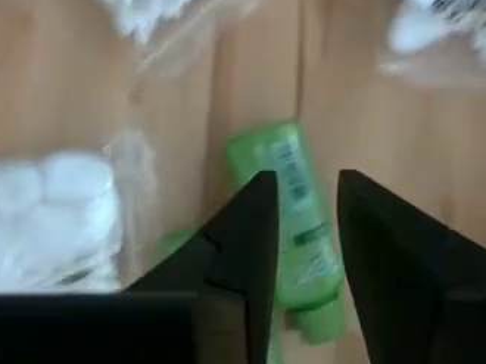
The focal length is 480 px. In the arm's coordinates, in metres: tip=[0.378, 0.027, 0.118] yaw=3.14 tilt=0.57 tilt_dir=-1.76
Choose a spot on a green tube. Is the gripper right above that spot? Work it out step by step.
Green tube: pixel (268, 148)
Where the gripper would land: (261, 207)
Error right in the image ≈ 0.001 m
Error up in the image ≈ 0.026 m
Image right, in the arm's axes = (cos(yaw), sin(yaw)) = (cos(3.14), sin(3.14)) = (-1.000, 0.002)
Image up, in the arm's axes = (-sin(yaw), cos(yaw)) = (-0.002, -1.000)
Move = error right × image right + error up × image up = 0.001 × (-1.000, 0.002) + 0.026 × (-0.002, -1.000) = (-0.001, -0.026) m
New position = tip + move = (0.378, 0.027) + (-0.001, -0.026) = (0.377, 0.001) m
Distance to move = √((-0.001)² + (-0.026)²) = 0.026 m
Lined up (within 0.02 m)? 0.026 ≥ 0.02, so no
